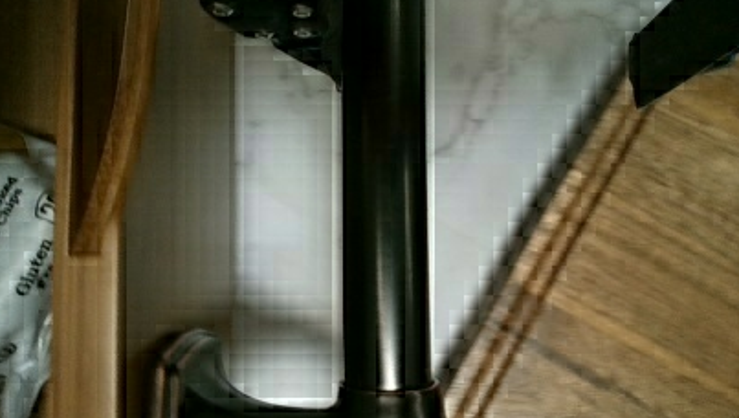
What's the z-distance of the spot at (556, 257) from the camera?
(a) 202 mm
(b) 437 mm
a

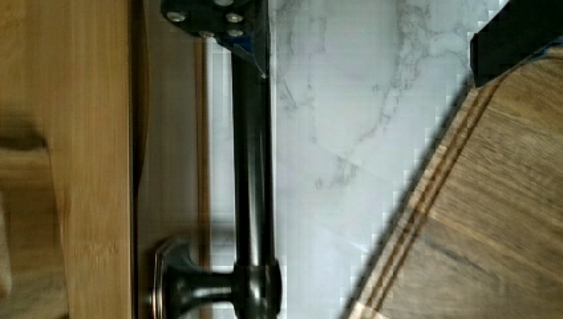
What's the z-distance of the spot at (177, 295) from the camera?
(a) 211 mm
(b) 653 mm
(c) 371 mm
a

